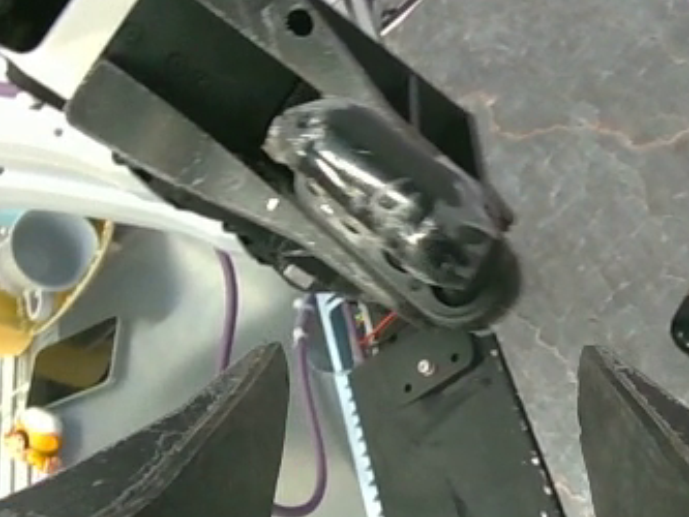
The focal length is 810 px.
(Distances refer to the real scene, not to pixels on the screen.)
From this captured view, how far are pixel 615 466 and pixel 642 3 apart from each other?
48.7 cm

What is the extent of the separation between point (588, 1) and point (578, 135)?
10.9 centimetres

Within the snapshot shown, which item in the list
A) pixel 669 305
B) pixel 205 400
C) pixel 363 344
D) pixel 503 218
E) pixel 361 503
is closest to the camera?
pixel 205 400

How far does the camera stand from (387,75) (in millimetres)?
246

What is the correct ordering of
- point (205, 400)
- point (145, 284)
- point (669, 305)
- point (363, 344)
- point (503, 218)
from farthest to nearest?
point (145, 284) → point (363, 344) → point (669, 305) → point (503, 218) → point (205, 400)

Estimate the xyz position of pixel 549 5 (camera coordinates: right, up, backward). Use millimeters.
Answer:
(152, 188, -583)

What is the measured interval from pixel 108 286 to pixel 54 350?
3.67 inches

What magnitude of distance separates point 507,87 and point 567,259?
154mm

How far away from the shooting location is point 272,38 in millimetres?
225

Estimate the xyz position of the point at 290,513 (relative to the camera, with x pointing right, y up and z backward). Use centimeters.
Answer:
(-3.6, -18.0, -57.8)

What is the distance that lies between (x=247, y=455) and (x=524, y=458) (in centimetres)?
37.9

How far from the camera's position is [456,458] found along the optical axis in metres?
0.501

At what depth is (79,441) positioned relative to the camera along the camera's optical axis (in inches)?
31.31

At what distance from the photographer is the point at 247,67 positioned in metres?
0.247

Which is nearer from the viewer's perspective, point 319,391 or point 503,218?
point 503,218

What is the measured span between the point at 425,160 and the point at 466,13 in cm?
50.8

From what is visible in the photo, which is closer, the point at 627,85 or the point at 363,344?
the point at 627,85

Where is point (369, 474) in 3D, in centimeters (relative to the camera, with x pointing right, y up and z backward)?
(1.8, -14.4, -54.4)

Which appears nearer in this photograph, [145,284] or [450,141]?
[450,141]

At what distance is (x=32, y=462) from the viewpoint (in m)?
0.795

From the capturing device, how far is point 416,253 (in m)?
0.167

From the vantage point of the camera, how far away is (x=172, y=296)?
0.773 m

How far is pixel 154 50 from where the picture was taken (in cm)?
24.2
